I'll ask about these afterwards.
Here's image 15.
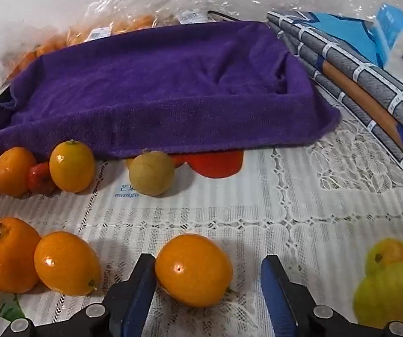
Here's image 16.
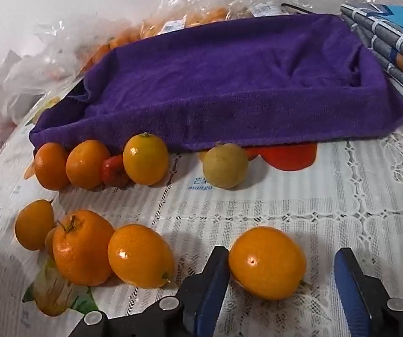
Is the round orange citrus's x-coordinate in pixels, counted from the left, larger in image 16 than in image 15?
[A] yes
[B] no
[A]
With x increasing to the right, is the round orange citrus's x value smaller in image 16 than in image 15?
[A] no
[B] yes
[A]
